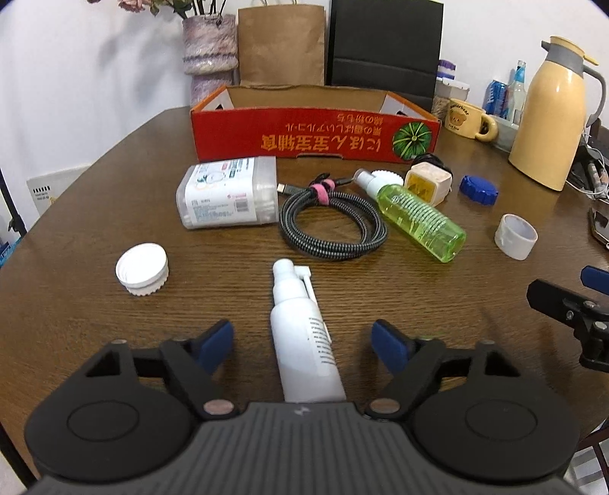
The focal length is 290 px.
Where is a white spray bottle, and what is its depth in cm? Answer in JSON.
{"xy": [303, 335], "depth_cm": 13.3}
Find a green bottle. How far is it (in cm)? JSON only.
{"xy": [419, 219], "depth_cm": 21.8}
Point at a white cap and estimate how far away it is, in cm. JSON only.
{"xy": [142, 269], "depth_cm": 17.6}
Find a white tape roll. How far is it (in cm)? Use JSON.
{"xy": [516, 236], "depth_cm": 21.4}
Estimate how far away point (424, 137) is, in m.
0.338
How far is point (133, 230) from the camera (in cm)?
23.4
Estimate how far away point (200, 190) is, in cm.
21.0
